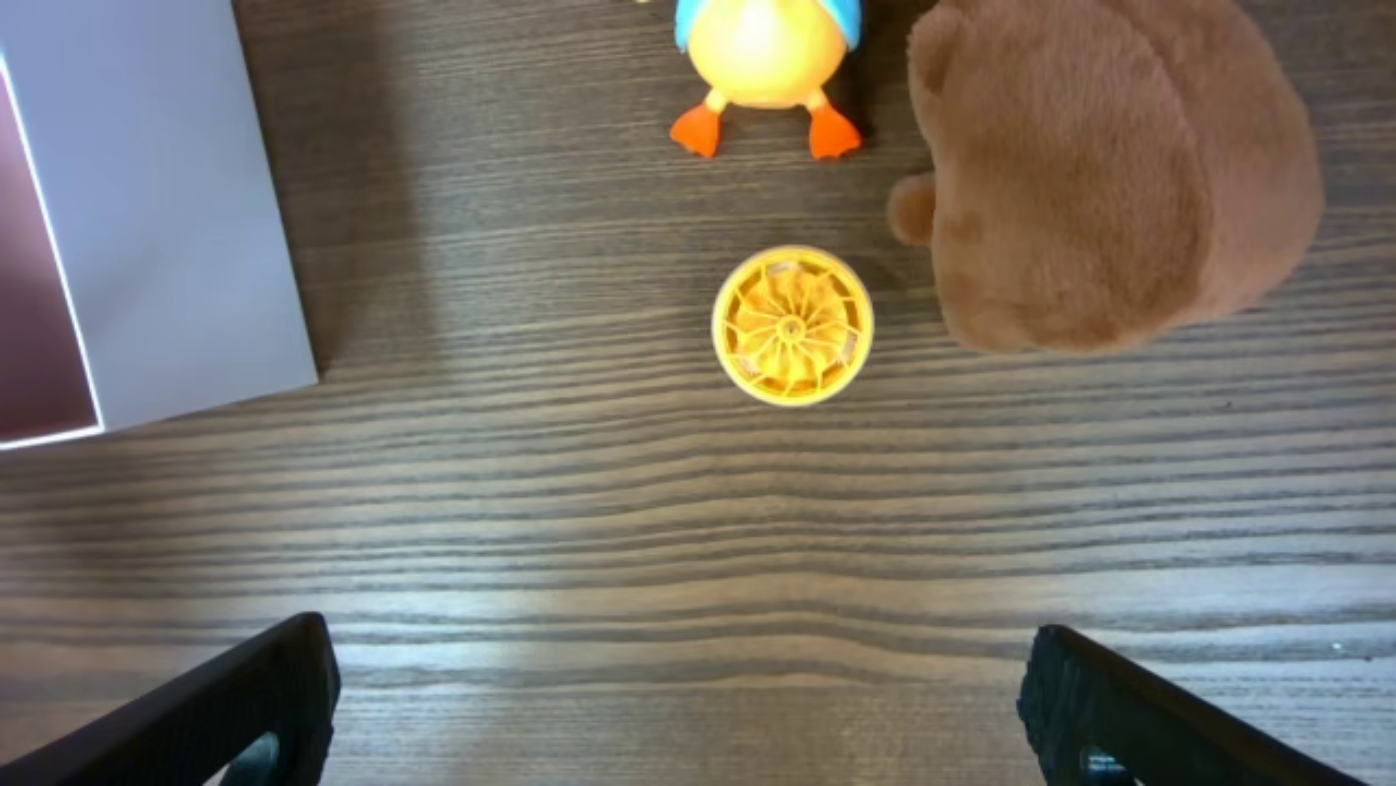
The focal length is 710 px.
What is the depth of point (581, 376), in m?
0.26
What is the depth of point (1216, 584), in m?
0.24
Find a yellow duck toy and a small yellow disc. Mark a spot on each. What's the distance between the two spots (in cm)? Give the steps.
Yellow duck toy: at (764, 55), depth ≈ 20.0 cm
Small yellow disc: at (797, 328), depth ≈ 22.4 cm
Offset in the image plane ≈ 7.6 cm
Depth offset = 22.4 - 20.0 = 2.4 cm
Total distance = sqrt(offset in the image plane^2 + depth offset^2) = sqrt(7.6^2 + 2.4^2) = 8.0 cm
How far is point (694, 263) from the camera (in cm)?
25.1
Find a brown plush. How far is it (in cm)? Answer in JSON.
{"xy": [1113, 175], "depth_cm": 15.9}
